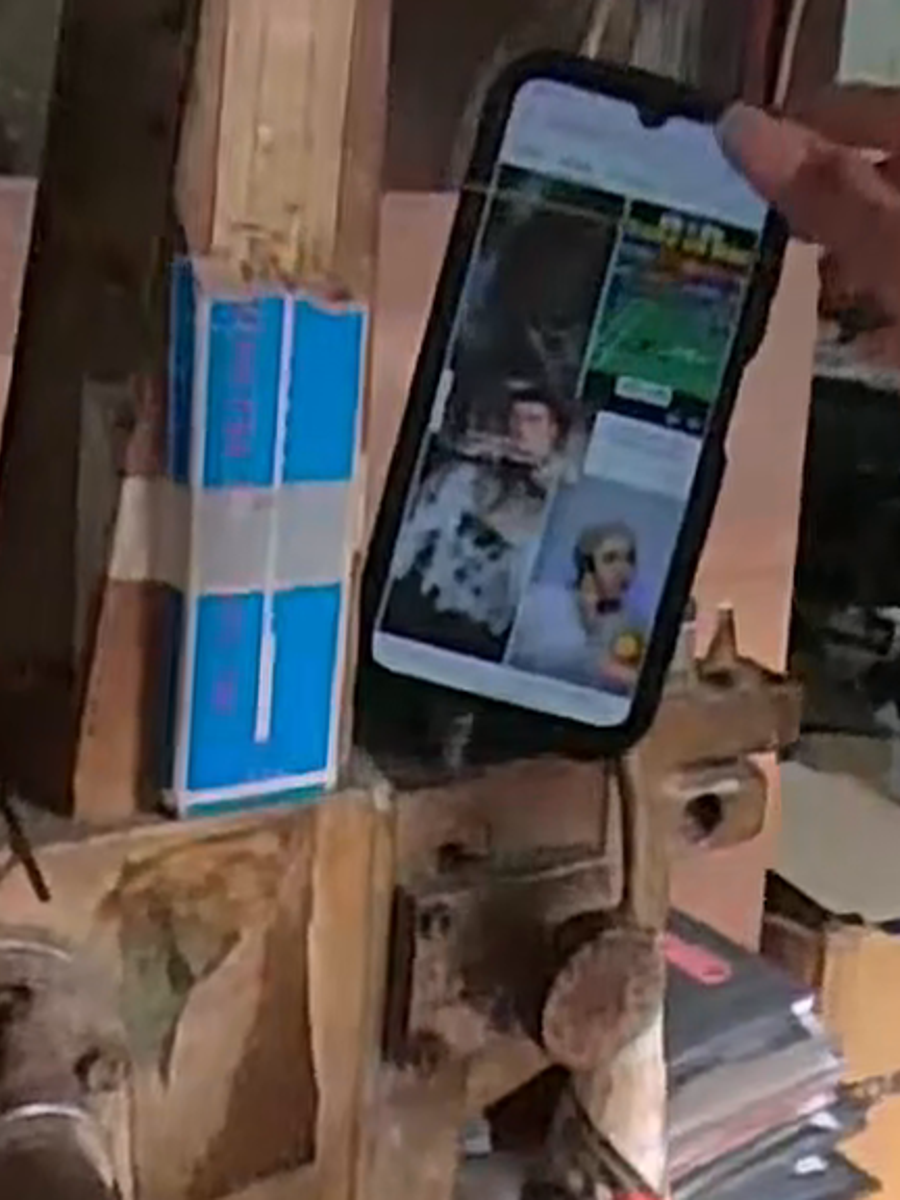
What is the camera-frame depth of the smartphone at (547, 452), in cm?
42.4
